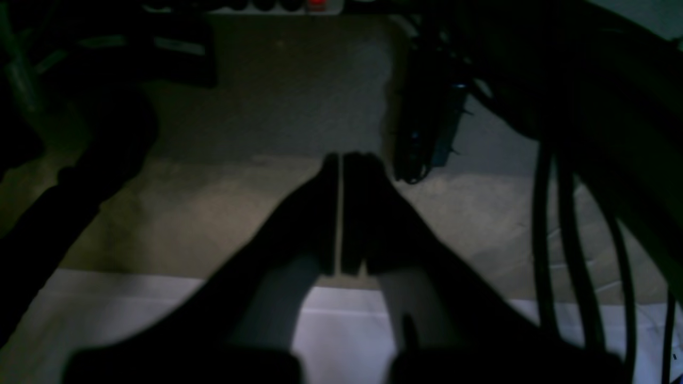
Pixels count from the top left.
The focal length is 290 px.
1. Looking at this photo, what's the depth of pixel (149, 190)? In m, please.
~0.804 meters
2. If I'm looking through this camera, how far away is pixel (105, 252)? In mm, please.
~963 millimeters
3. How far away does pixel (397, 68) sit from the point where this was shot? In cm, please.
~59.5 centimeters
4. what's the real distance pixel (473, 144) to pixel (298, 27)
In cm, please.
~45.5 centimeters
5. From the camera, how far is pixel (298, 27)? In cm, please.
~54.6 centimeters
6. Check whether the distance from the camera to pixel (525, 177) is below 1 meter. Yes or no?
yes
